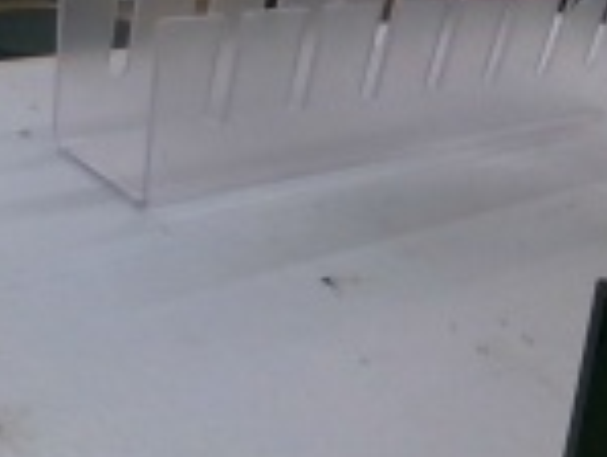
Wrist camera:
Operator: Tell me how much more distant the spot at (409, 116) is than the spot at (576, 242).
A) 1.4 in
B) 2.1 in
Robot: B
Operator: Is the spot at (311, 210) out past 33 in from the camera?
A) No
B) Yes
Robot: A
Operator: What's the range from the camera to the spot at (327, 157)?
A) 111.2 in
B) 14.9 in
C) 29.1 in
D) 56.9 in
Robot: B
Operator: The spot at (425, 144) is less than 20 in from camera, true?
A) No
B) Yes
Robot: B
Operator: How far is the spot at (568, 312) from me, looking through this camera?
A) 6.8 in
B) 11.8 in
C) 4.0 in
Robot: B
Operator: how far away is the spot at (576, 242) from the spot at (568, 312)
A) 1.3 in
B) 0.7 in
C) 0.4 in
D) 2.2 in
Robot: D
Operator: How far are the spot at (283, 197) and the spot at (409, 116) from each other?
A) 3.3 in
B) 5.4 in
C) 2.0 in
Robot: A
